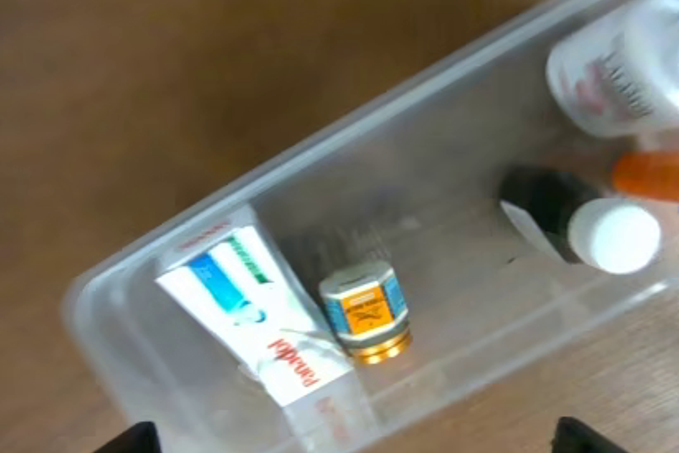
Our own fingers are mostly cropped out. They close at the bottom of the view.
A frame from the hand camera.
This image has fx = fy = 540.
fingertips to the gold-lidded jar ... 202 millimetres
fingertip advance needed to reach the gold lid ... 182 millimetres
the container at (398, 172) left or right of hand ... Right
